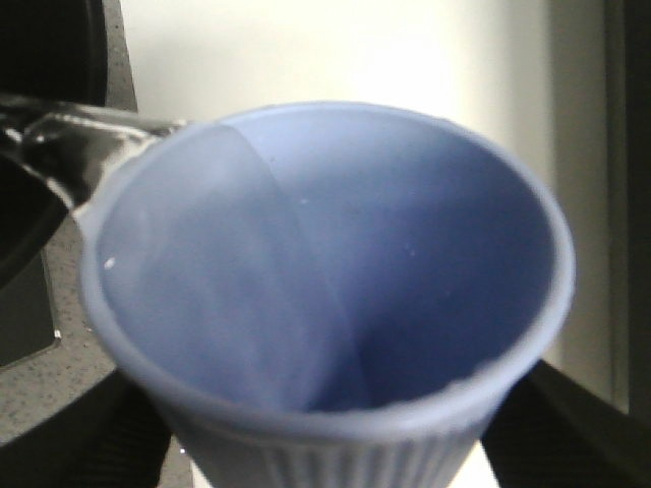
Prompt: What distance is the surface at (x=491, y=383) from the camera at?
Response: 74mm

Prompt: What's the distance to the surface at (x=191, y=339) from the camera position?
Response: 118mm

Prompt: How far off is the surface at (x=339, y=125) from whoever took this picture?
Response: 137mm

